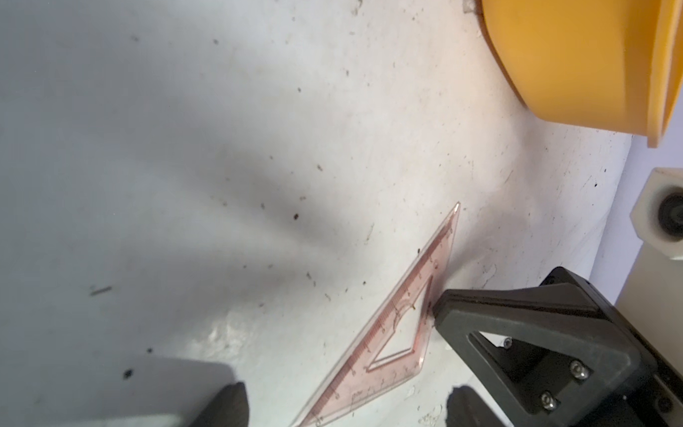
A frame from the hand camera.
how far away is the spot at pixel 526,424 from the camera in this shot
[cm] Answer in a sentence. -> The spot at pixel 526,424 lies at roughly 16.7 cm from the camera.
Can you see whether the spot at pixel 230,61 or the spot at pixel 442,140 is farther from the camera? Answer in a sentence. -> Of the spot at pixel 230,61 and the spot at pixel 442,140, the camera is farther from the spot at pixel 442,140.
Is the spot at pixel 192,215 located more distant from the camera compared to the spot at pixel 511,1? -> No.
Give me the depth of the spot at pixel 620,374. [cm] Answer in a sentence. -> The scene depth at the spot at pixel 620,374 is 14.2 cm.
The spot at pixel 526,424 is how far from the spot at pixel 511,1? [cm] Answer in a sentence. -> The 3D distance between the spot at pixel 511,1 and the spot at pixel 526,424 comes to 18.3 cm.
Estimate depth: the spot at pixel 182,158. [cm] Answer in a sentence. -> Looking through the camera, the spot at pixel 182,158 is about 7.0 cm away.
